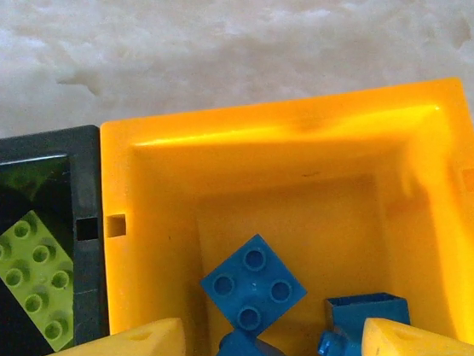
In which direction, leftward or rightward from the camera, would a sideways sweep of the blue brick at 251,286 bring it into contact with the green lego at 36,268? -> leftward
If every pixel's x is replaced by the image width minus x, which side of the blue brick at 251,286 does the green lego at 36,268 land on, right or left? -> right
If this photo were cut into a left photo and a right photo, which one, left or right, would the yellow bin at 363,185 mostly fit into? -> right
